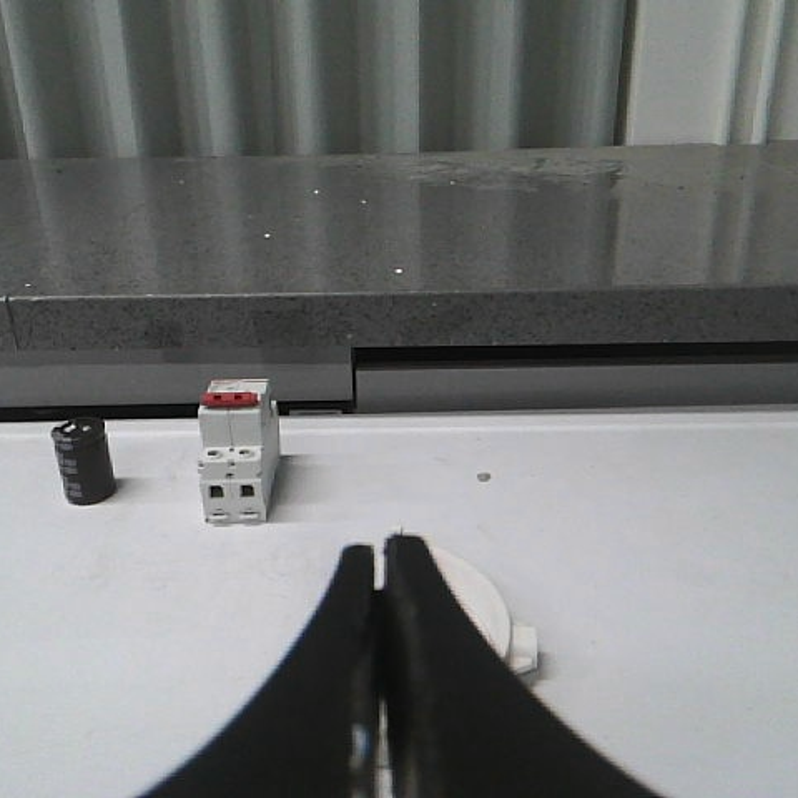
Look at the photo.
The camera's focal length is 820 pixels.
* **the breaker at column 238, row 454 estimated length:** 8.3 cm.
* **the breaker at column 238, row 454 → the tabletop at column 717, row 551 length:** 26.5 cm.
